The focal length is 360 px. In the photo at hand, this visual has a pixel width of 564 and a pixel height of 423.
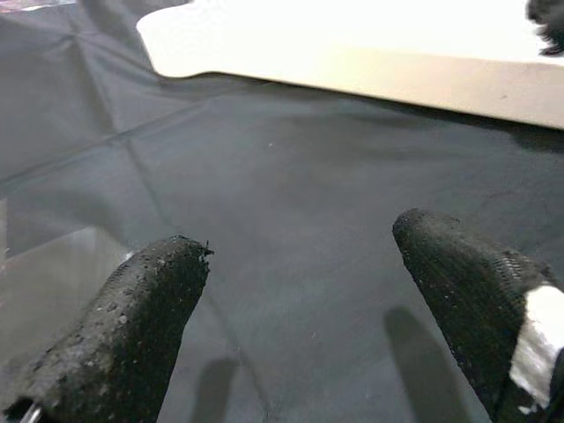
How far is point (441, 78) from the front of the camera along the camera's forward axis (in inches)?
8.68

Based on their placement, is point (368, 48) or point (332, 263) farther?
point (368, 48)

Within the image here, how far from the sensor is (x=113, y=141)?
0.24 meters

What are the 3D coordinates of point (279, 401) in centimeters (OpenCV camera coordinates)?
(-0.2, 6.7, 13.0)

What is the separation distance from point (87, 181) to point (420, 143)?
0.652 ft

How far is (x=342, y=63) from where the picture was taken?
24.5cm

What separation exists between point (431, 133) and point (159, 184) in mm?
165

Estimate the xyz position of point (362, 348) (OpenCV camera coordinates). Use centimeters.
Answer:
(3.0, 5.2, 14.0)

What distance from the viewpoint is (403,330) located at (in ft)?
0.47

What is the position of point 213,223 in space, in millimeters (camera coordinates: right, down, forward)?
(-37, 5, 187)

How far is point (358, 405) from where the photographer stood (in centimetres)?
12.7

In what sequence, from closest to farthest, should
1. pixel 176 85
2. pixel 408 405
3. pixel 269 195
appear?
pixel 408 405, pixel 269 195, pixel 176 85

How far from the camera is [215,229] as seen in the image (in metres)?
0.18

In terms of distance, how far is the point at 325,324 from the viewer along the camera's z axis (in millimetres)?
148

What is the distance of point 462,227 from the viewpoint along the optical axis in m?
0.08

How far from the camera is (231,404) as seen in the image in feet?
0.43

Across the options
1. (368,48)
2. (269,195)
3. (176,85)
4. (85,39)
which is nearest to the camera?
(269,195)

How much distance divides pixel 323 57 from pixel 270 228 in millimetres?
137

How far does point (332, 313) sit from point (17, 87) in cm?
31.1

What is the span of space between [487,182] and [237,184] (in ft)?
0.44

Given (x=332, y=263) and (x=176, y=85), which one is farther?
(x=176, y=85)

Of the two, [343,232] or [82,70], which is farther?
[82,70]

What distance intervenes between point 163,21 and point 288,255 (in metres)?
0.23
